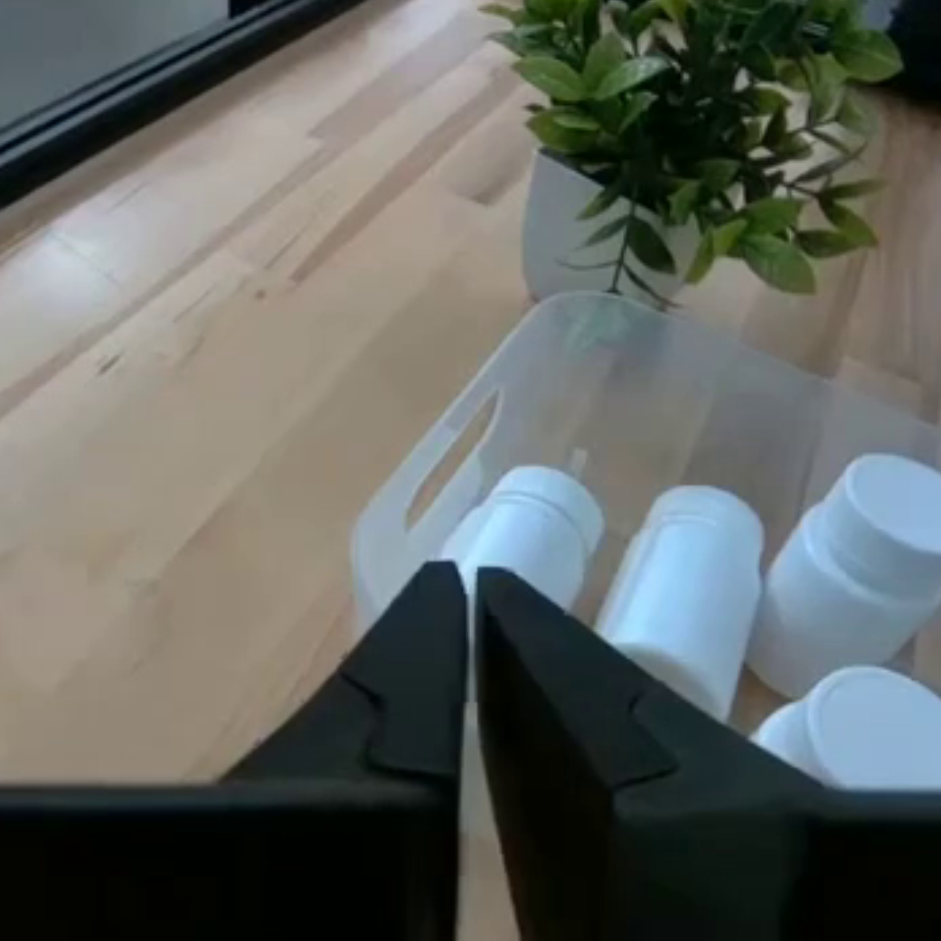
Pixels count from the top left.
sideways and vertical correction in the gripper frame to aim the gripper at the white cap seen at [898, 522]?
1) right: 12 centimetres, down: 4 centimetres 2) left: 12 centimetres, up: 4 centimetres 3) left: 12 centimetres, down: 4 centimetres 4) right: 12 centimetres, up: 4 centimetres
1) right: 12 centimetres, down: 4 centimetres
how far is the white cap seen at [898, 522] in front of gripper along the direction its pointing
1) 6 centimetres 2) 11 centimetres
2) 11 centimetres
